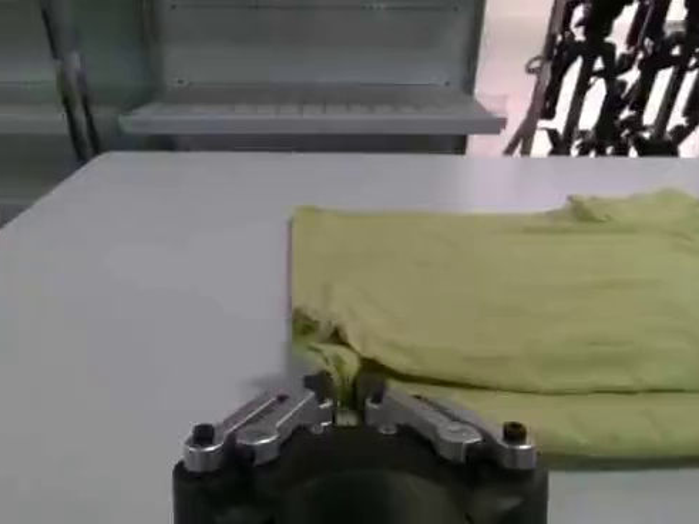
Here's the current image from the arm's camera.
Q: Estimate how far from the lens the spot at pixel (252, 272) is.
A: Roughly 37.6 centimetres from the viewpoint.
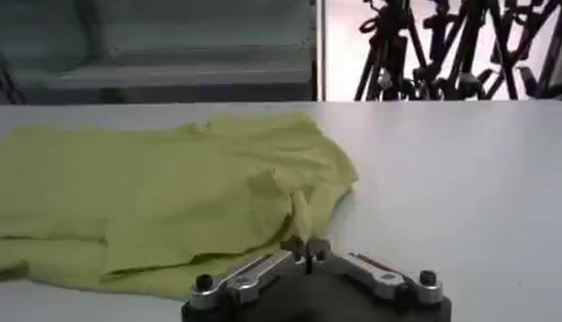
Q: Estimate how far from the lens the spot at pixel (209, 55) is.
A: Roughly 129.0 centimetres from the viewpoint.
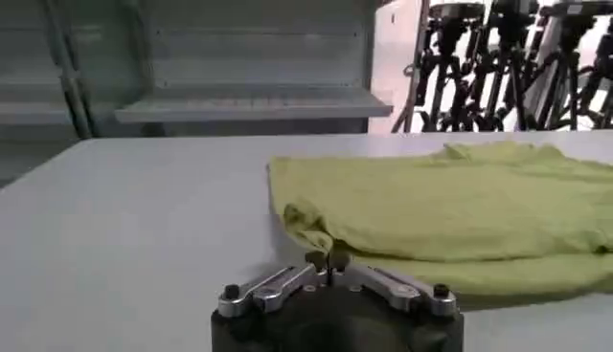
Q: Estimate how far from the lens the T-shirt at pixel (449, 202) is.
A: Roughly 35.9 centimetres from the viewpoint.
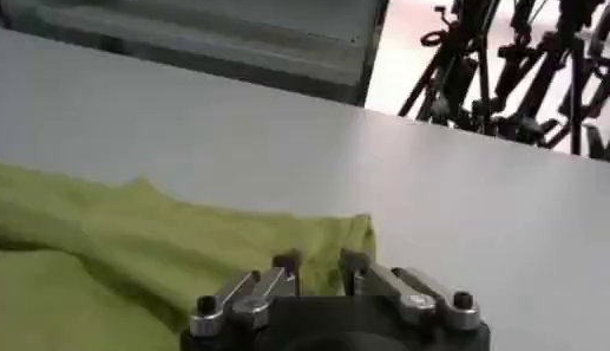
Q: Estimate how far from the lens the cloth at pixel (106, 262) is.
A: Roughly 22.7 centimetres from the viewpoint.
